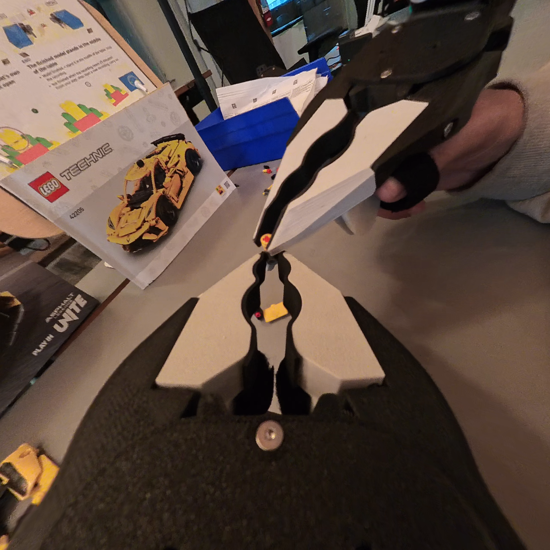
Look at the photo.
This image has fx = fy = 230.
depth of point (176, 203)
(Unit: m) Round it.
0.39
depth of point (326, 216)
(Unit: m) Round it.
0.12
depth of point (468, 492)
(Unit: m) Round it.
0.05
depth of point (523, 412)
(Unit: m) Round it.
0.13
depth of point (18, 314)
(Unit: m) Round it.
0.31
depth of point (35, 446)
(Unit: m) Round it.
0.24
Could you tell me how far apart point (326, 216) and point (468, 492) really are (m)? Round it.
0.11
